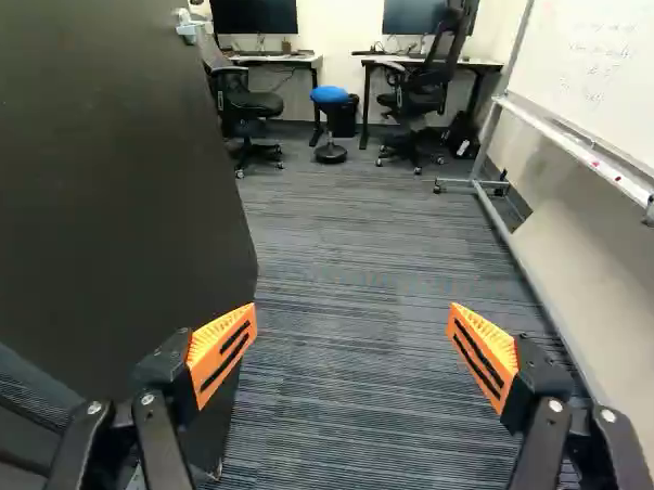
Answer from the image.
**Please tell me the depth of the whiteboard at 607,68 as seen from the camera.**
Looks like 31.3 inches.

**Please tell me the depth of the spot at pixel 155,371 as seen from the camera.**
Looks like 4.6 inches.

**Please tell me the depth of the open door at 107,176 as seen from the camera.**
Looks like 17.0 inches.

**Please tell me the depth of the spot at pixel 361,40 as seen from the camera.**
Looks like 104.2 inches.

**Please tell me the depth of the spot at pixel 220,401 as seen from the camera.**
Looks like 31.7 inches.

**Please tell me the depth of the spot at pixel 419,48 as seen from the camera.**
Looks like 100.1 inches.

